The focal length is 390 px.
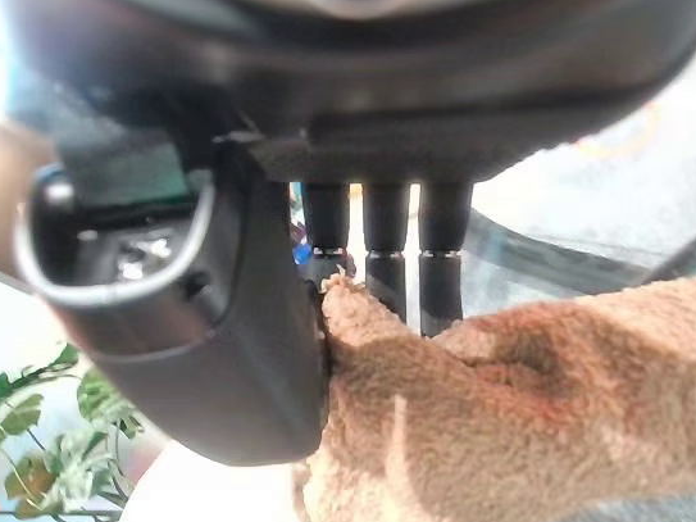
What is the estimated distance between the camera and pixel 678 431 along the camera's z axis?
0.090 m

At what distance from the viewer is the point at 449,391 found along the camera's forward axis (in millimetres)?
81

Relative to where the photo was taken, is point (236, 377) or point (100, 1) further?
point (236, 377)

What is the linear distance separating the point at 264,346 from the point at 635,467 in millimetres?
92

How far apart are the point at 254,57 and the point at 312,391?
6.4cm

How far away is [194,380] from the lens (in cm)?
6.4

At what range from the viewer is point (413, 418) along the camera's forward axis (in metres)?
0.081

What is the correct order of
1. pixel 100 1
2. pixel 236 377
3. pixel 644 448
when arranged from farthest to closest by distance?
1. pixel 644 448
2. pixel 236 377
3. pixel 100 1

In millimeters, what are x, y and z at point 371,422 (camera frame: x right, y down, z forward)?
(5, 36, 84)

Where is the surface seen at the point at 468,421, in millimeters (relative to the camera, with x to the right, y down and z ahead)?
(26, 35, 81)

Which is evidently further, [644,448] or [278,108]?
[644,448]

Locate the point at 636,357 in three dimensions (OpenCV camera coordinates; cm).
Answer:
(6.7, 2.2, 8.8)

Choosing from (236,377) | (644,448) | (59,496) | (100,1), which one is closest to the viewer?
(100,1)

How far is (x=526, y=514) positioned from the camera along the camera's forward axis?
3.47 inches

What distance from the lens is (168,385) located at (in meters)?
0.064

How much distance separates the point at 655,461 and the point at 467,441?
5.0 centimetres

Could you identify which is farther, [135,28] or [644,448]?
[644,448]

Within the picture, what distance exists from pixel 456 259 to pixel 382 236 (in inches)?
1.10

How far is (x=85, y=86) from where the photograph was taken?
0.164ft

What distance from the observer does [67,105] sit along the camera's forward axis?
5.1cm

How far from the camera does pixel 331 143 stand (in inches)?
2.33

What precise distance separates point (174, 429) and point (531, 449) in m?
0.075

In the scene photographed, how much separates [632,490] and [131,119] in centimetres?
12.9
